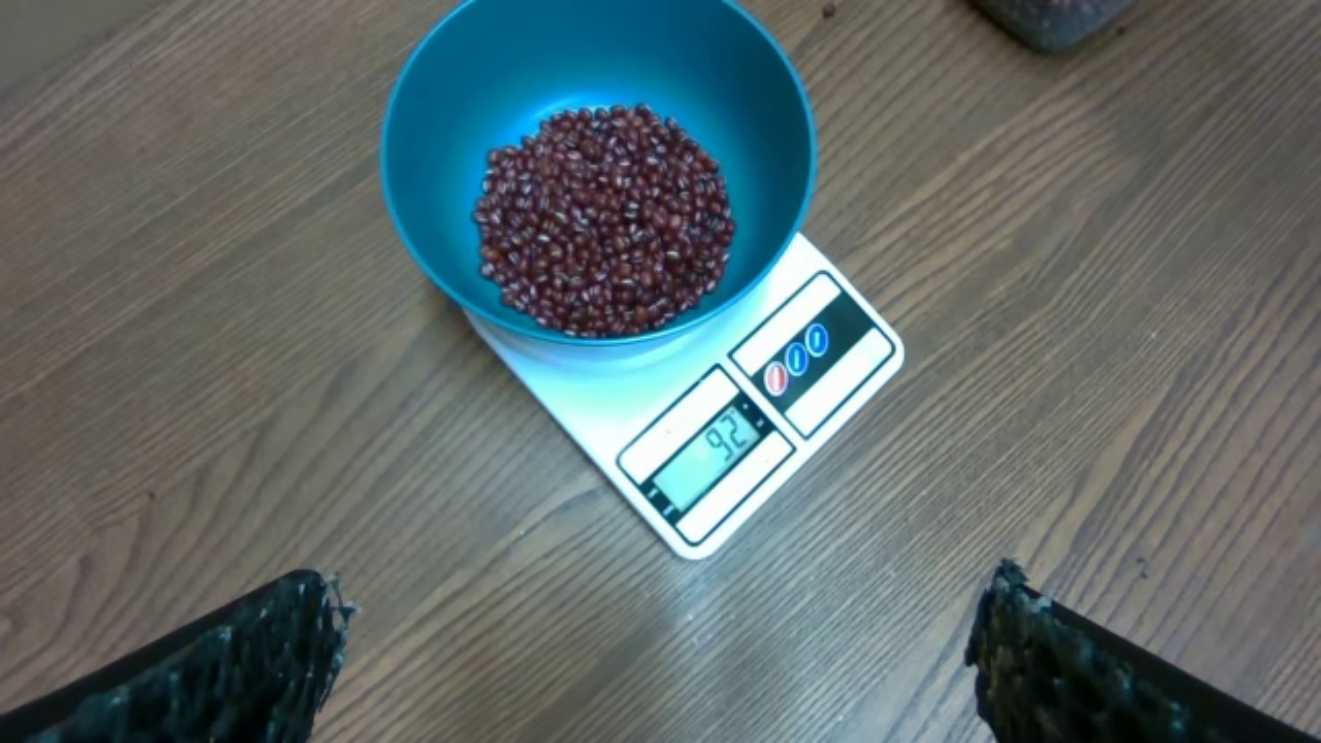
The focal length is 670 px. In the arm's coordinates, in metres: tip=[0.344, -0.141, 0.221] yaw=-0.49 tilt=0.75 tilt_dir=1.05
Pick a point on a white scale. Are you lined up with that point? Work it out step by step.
White scale: pixel (698, 411)
Spot straight below the gripper: (646, 586)
Offset right in the image ≈ 0.022 m
Offset up in the image ≈ 0.078 m
Image right, in the arm's axes = (cos(yaw), sin(yaw)) = (cos(-0.49), sin(-0.49)) = (0.882, -0.471)
Image up, in the arm's axes = (-sin(yaw), cos(yaw)) = (0.471, 0.882)
Move = offset right · image right + offset up · image up = 0.022 · (0.882, -0.471) + 0.078 · (0.471, 0.882) = (0.056, 0.058) m
Target = tip + move = (0.344, -0.141) + (0.056, 0.058) = (0.400, -0.083) m
Length of the move = √(0.056² + 0.058²) = 0.081 m
Lined up (within 0.02 m)? 0.081 ≥ 0.02, so no
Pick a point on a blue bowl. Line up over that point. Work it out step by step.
Blue bowl: pixel (521, 60)
Spot straight below the gripper: (646, 586)
Offset right in the image ≈ -0.062 m
Offset up in the image ≈ 0.225 m
Image right, in the arm's axes = (cos(yaw), sin(yaw)) = (cos(-0.49), sin(-0.49)) = (0.882, -0.471)
Image up, in the arm's axes = (-sin(yaw), cos(yaw)) = (0.471, 0.882)
Move = offset right · image right + offset up · image up = -0.062 · (0.882, -0.471) + 0.225 · (0.471, 0.882) = (0.051, 0.228) m
Target = tip + move = (0.344, -0.141) + (0.051, 0.228) = (0.395, 0.087) m
Length of the move = √(0.051² + 0.228²) = 0.234 m
Lined up before the move (within 0.02 m)? 0.234 ≥ 0.02, so no
